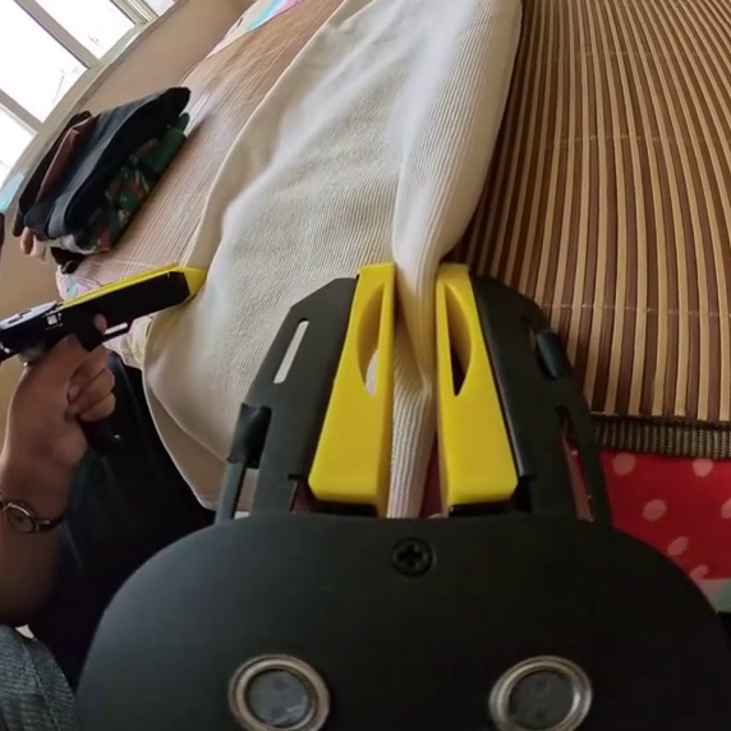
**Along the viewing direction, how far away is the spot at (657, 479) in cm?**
9.1 cm

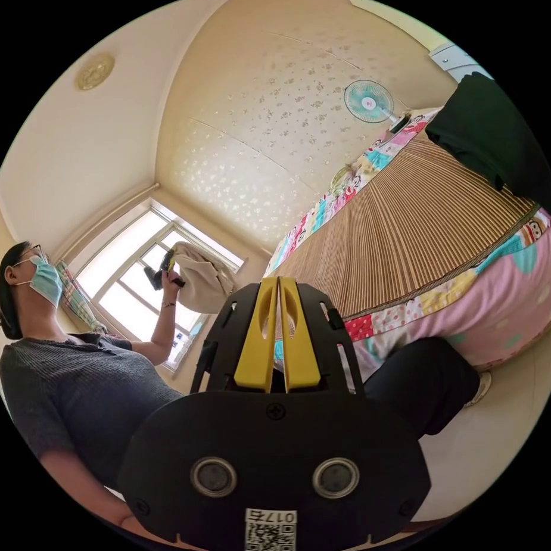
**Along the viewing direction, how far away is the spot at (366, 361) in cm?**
30.3 cm

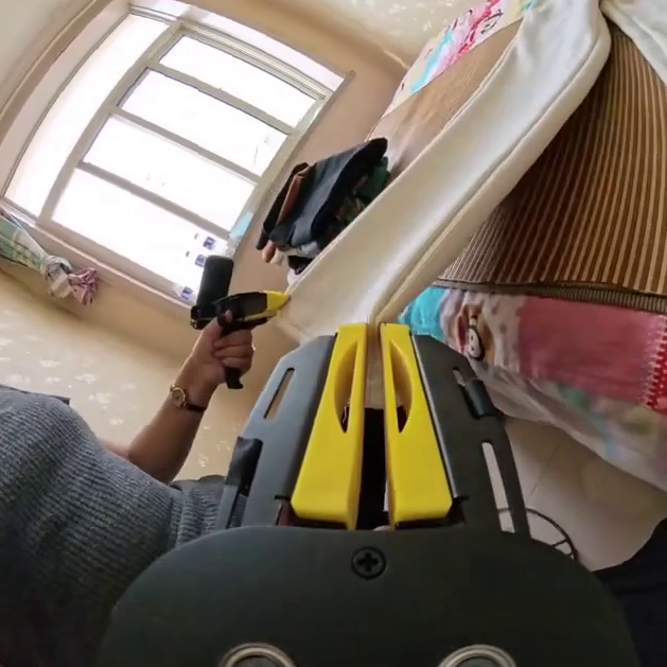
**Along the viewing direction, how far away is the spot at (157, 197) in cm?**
157.8 cm

